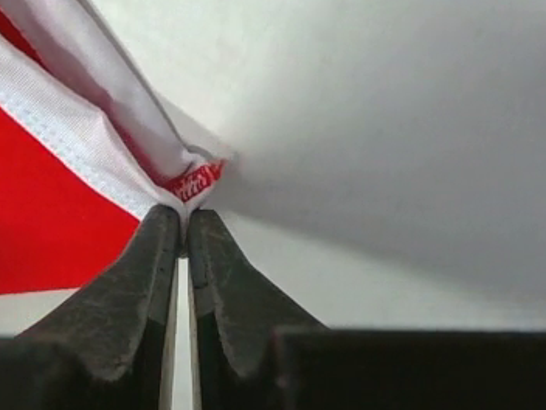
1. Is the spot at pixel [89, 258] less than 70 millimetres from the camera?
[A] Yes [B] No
[B]
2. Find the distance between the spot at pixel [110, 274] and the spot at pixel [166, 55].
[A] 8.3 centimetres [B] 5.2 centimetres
[B]
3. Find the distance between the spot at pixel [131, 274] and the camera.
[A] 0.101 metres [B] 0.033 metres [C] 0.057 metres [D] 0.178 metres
[A]
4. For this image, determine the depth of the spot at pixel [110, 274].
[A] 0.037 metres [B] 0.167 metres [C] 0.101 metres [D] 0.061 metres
[C]
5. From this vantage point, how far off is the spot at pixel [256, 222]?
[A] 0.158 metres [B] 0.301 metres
[A]
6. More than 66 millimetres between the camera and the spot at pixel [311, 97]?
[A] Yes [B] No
[A]
